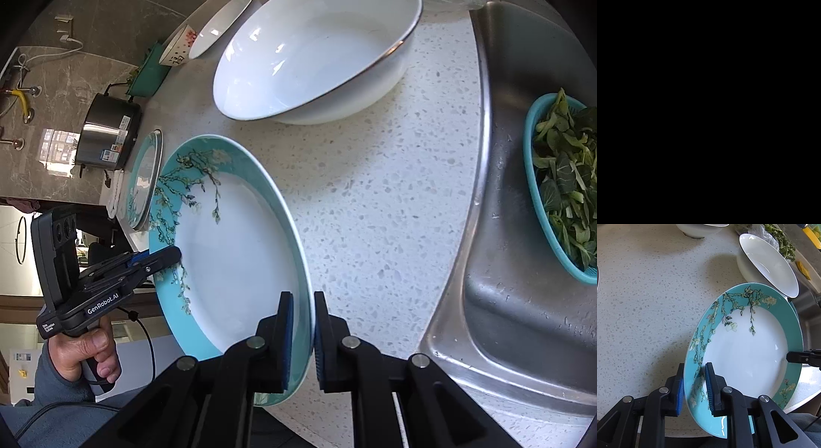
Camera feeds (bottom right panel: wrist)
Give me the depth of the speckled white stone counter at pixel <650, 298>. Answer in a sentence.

The speckled white stone counter at pixel <650, 298> sits 20.5 cm from the camera.

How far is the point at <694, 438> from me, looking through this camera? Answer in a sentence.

The z-distance from the camera to the point at <694, 438> is 18.2 cm.

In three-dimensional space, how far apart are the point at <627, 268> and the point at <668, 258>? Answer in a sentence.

A straight line from the point at <627, 268> to the point at <668, 258> would be 10.0 cm long.

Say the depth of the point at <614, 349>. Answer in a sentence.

Along the camera's viewing axis, the point at <614, 349> is 16.6 cm out.

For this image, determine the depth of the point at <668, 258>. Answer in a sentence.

The point at <668, 258> has a depth from the camera of 23.6 cm.

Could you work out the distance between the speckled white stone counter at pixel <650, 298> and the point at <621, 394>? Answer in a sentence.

Between the speckled white stone counter at pixel <650, 298> and the point at <621, 394>, the distance is 18.7 cm.

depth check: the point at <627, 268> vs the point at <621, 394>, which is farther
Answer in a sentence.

Looking at the point at <627, 268> and the point at <621, 394>, the one further back is the point at <627, 268>.

